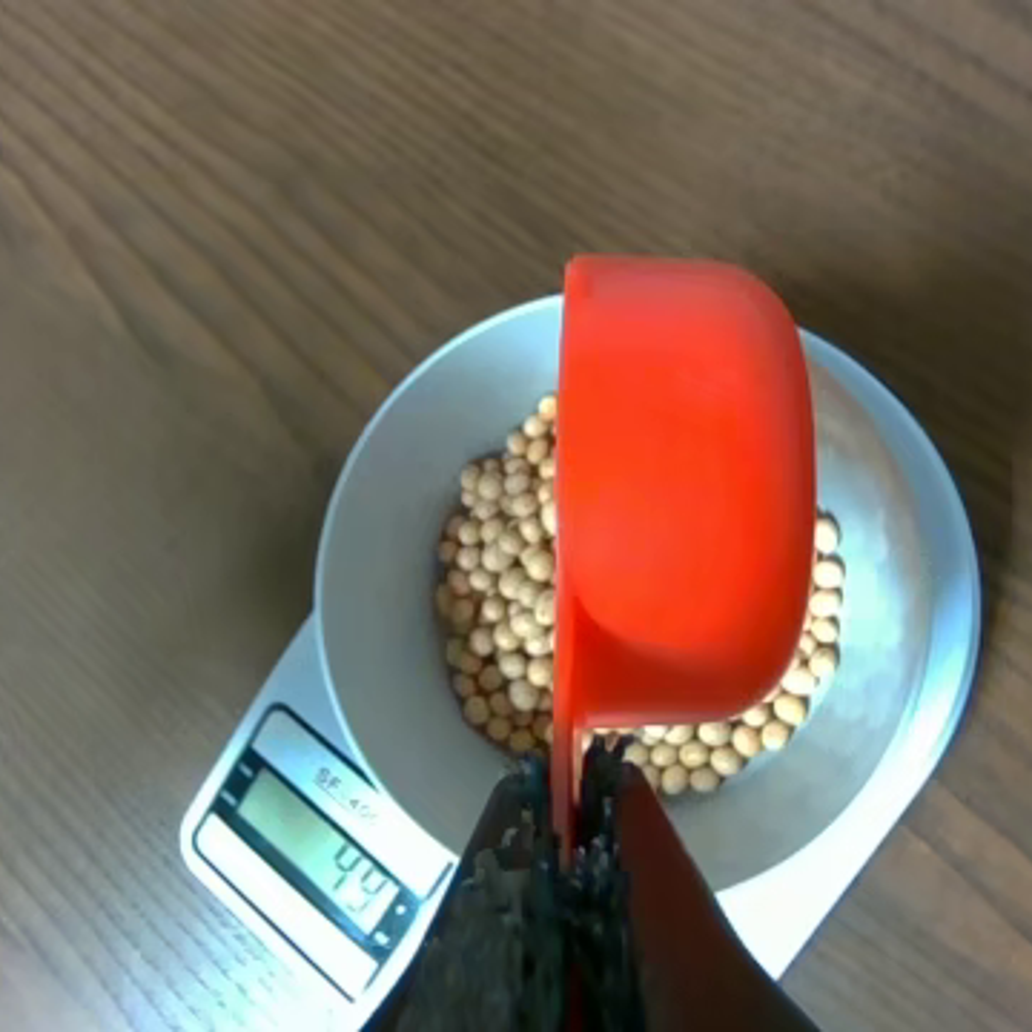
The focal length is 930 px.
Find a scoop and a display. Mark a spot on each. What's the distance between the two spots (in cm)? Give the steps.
Scoop: at (683, 503), depth ≈ 9.1 cm
Display: at (313, 847), depth ≈ 25.7 cm
Gap in the image plane ≈ 12.2 cm
Depth gap = 25.7 − 9.1 = 16.6 cm
Distance = √(gap in the image plane² + depth gap²) = √(12.2² + 16.6²) = 20.6 cm
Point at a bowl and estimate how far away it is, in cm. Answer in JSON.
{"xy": [448, 417], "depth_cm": 20.5}
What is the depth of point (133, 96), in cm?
32.1
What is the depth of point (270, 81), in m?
0.31
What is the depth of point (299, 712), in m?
0.26
